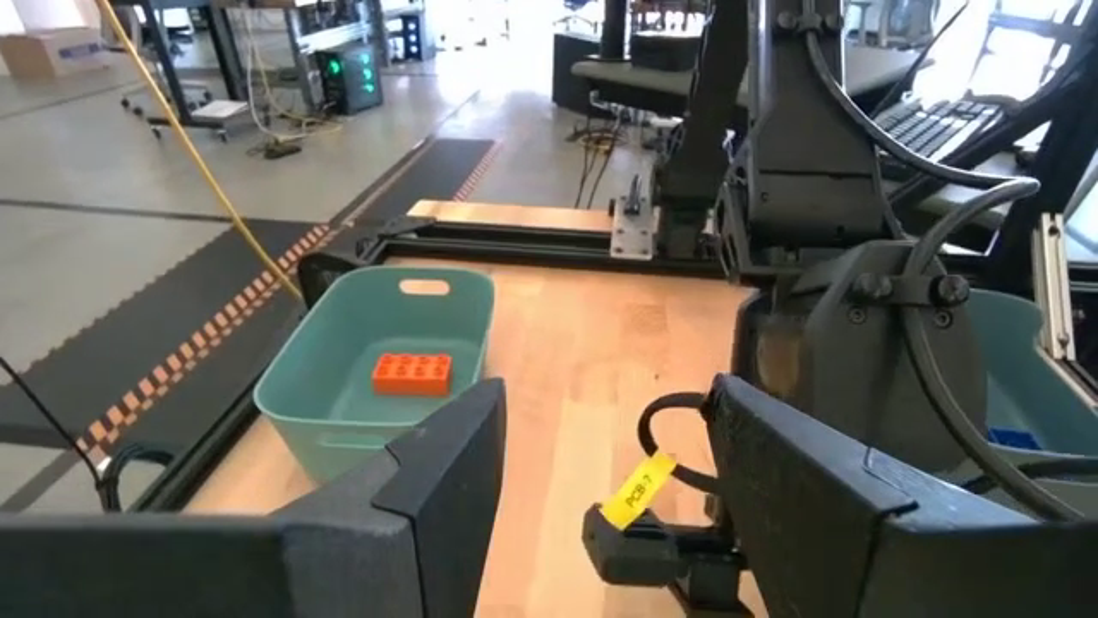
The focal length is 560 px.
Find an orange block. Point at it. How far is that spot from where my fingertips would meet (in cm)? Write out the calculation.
Where the fingertips would meet: pixel (605, 411), depth ~ 11.0 cm
Orange block: pixel (409, 375), depth ~ 48.3 cm
Forward = object depth - fingertip depth = 48.3 - 11.0 = 37.3 cm
Right of the fingertips ~ -13.6 cm
Down from the fingertips ~ 3.4 cm
Straight-line distance = sqrt(forward**2 + right**2 + down**2) = sqrt(37.3**2 + (-13.6)**2 + 3.4**2) = 39.8 cm
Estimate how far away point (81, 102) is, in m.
4.799
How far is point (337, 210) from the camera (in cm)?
298.8
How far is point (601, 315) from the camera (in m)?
0.600
